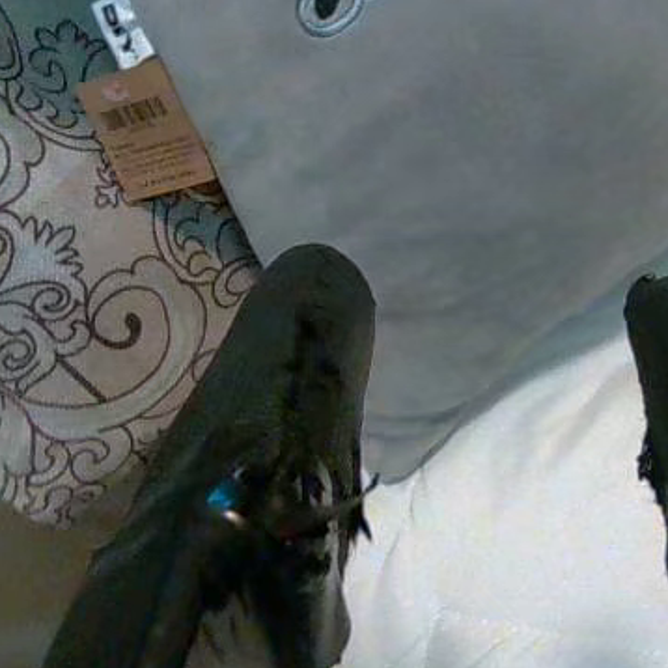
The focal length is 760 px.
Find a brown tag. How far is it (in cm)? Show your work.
Position in the image: (150, 129)
Opposite edges: (118, 71), (175, 193)
Apparent size = sqrt((175 - 118)^2 + (193 - 71)^2) = 135 px
Actual size: about 5.1 cm
Distance from the camera = focal length * actual size / apparent size = 760 * 5.1 / 135 = 28.7 cm
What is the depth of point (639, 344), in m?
0.098
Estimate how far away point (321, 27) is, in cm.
24.6
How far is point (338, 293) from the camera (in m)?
0.092
